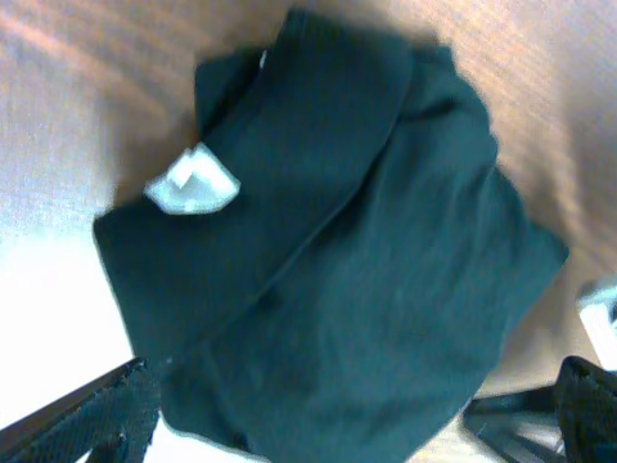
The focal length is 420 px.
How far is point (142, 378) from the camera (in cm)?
8.8
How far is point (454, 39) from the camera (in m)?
0.252
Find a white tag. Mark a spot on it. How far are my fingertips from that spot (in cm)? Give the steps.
Where the fingertips would meet: at (344, 379), depth ≈ 9.5 cm
White tag: at (198, 187), depth ≈ 18.5 cm
Forward = object depth - fingertip depth = 18.5 - 9.5 = 9.0 cm
Right of the fingertips ≈ -6.6 cm
Down from the fingertips ≈ -5.4 cm
Distance = √(forward² + right² + down²) = √(9.0² + (-6.6)² + (-5.4)²) = 12.4 cm
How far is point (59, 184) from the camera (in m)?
0.178
